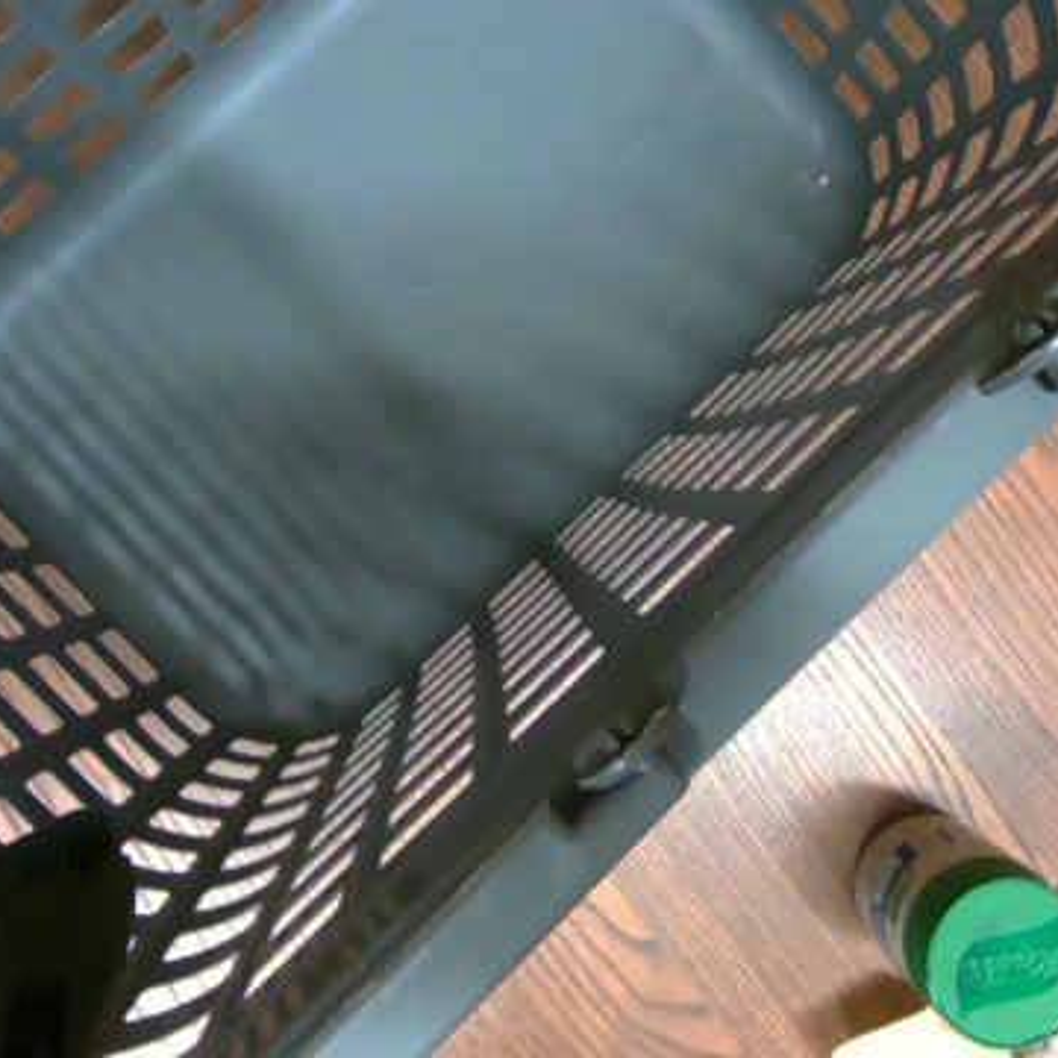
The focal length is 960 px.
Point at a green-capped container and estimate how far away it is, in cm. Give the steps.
Pixel: (980, 927)
Opposite edges: (916, 985), (1030, 871)
Apparent size = √((1030 - 916)² + (985 - 871)²) = 161 px
Real size ≈ 6.1 cm
Distance from the camera = focal length × real size / apparent size = 960 × 6.1 / 161 = 36.4 cm
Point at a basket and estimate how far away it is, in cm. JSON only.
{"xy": [195, 304], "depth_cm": 38.9}
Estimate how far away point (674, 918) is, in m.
0.43
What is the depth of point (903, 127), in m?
0.36
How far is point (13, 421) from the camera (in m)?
0.38
